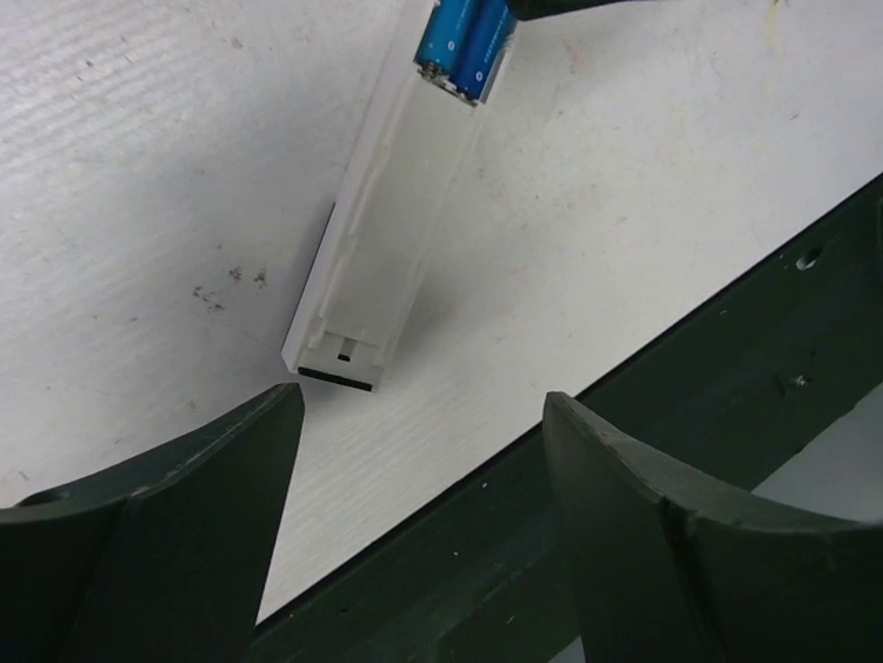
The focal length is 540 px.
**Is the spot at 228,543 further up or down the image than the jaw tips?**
Down.

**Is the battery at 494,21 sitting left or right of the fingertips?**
Right.

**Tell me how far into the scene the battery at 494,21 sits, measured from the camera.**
0.149 m.

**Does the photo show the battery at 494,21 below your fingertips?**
No.

